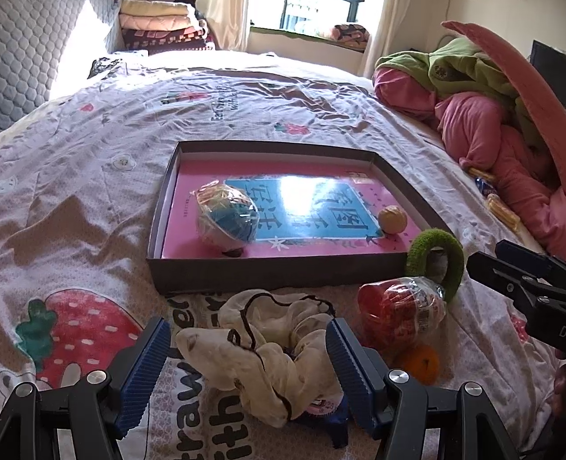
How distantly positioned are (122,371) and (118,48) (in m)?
1.855

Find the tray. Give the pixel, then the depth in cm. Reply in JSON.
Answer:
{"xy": [162, 230], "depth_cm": 23.1}

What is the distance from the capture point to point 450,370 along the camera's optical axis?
18.0cm

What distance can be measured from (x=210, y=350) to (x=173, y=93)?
63.6 cm

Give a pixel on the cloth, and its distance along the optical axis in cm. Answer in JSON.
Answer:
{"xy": [277, 358], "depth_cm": 12.4}

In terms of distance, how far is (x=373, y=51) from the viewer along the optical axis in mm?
2375

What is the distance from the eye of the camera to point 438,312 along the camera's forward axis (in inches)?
6.57

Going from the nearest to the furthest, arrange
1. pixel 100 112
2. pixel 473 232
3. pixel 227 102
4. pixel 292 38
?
pixel 473 232 → pixel 100 112 → pixel 227 102 → pixel 292 38

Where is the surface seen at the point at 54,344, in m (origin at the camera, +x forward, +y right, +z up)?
(0.130, -0.158, -0.078)

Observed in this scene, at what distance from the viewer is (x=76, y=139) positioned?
347 millimetres

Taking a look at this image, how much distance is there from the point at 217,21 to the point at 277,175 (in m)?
2.447

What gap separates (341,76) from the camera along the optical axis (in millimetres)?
1164

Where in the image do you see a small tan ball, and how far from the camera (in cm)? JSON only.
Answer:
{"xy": [393, 218], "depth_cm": 27.7}

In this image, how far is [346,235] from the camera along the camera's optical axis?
27.7cm

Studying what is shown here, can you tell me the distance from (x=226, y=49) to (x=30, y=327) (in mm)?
2626

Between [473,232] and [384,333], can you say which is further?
[473,232]

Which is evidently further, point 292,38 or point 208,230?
point 292,38

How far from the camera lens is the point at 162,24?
1.279 metres

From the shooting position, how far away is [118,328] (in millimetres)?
151

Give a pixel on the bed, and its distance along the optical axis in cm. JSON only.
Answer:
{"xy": [33, 194], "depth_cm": 23.6}

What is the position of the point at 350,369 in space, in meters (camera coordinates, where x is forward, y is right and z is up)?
(0.083, 0.024, -0.047)
